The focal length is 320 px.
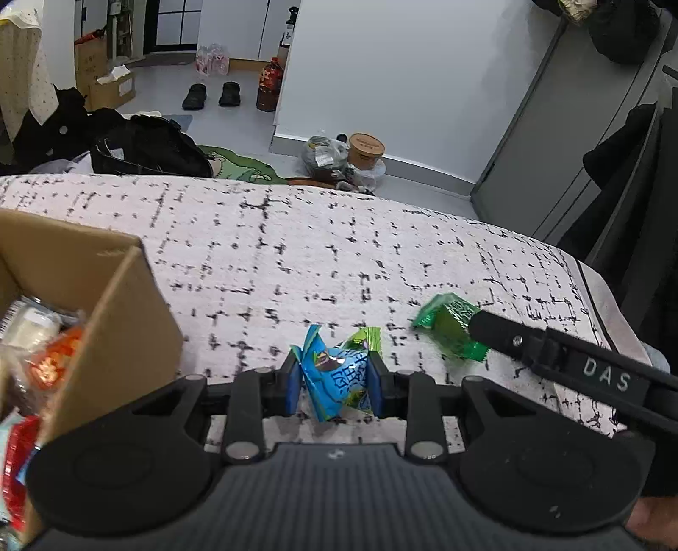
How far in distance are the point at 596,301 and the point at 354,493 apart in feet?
1.369

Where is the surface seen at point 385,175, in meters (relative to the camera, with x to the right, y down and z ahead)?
(0.212, -0.454, 1.261)

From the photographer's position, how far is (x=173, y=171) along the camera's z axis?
804 mm

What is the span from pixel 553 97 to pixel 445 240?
108.5 cm

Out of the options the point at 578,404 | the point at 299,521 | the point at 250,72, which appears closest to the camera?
the point at 299,521

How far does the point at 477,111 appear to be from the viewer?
1.031 metres

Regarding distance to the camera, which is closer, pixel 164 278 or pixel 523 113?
pixel 164 278

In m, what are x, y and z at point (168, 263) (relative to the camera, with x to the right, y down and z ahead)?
(-0.128, -0.015, 0.219)

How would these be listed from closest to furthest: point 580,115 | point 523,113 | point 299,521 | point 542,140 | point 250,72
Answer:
point 299,521
point 580,115
point 542,140
point 523,113
point 250,72

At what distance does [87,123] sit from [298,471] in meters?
1.423

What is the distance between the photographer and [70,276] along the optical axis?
0.415 ft

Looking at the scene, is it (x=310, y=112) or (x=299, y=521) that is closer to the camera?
(x=299, y=521)

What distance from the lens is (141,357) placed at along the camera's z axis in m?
0.113

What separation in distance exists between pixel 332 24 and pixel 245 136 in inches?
24.16

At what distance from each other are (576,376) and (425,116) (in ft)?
4.012

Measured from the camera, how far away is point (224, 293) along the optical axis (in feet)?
0.701

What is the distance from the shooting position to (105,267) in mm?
117

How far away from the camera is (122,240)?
108 mm

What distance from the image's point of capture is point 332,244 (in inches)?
10.01

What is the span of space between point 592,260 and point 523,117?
988mm

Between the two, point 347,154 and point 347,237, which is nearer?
point 347,237

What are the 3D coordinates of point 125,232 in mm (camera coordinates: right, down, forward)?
(-180, -44, 225)

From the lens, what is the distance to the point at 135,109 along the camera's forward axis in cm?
124.0
